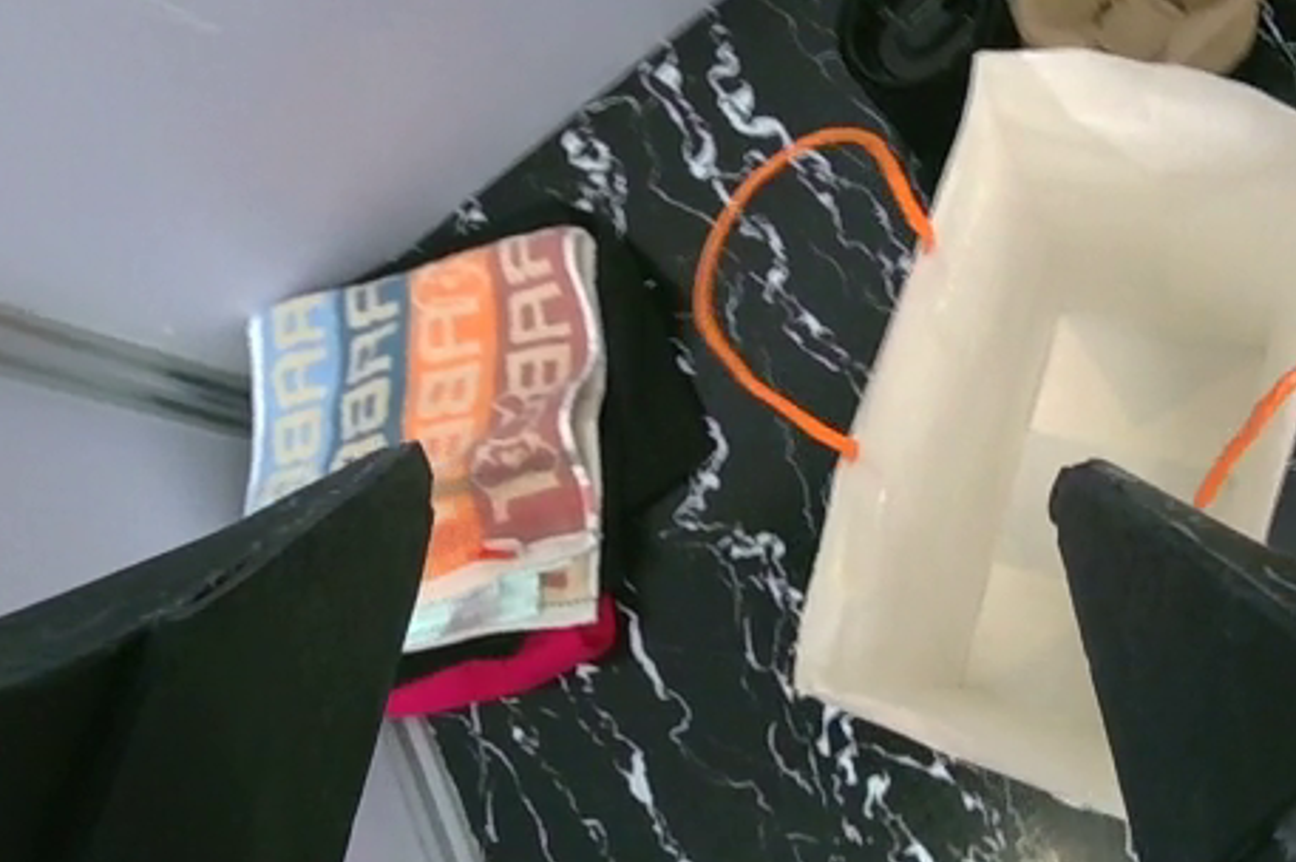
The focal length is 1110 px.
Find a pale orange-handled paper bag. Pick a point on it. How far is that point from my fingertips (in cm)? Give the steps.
Where the fingertips would meet: at (741, 480), depth ≈ 14.9 cm
Pale orange-handled paper bag: at (1093, 358), depth ≈ 57.8 cm
Forward = object depth - fingertip depth = 57.8 - 14.9 = 42.9 cm
Right of the fingertips ≈ 17.9 cm
Down from the fingertips ≈ -0.8 cm
Distance = √(forward² + right² + down²) = √(42.9² + 17.9² + (-0.8)²) = 46.5 cm
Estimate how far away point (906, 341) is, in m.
0.356
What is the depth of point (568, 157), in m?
0.762
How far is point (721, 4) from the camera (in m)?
0.751
